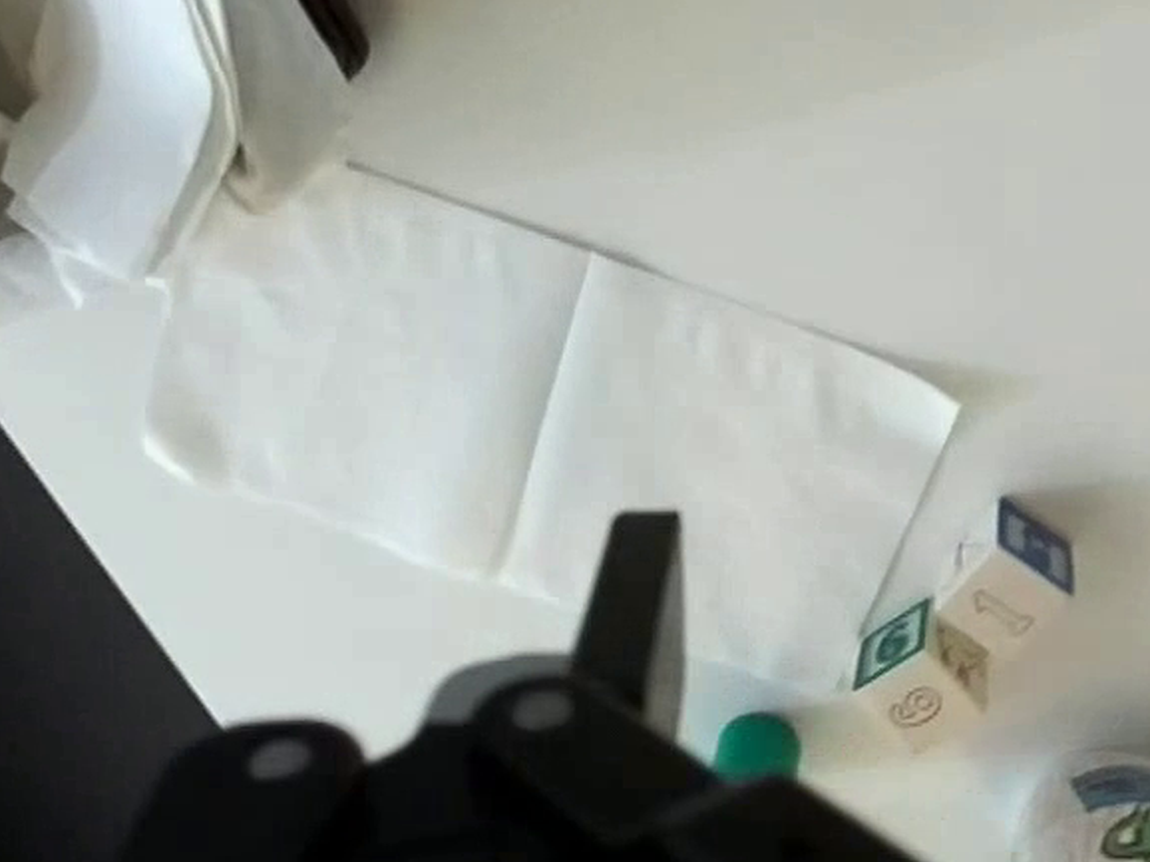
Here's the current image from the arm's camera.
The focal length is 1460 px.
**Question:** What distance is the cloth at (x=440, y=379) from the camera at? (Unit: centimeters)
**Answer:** about 45.9 cm

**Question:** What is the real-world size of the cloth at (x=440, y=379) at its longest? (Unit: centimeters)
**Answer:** about 24.2 cm

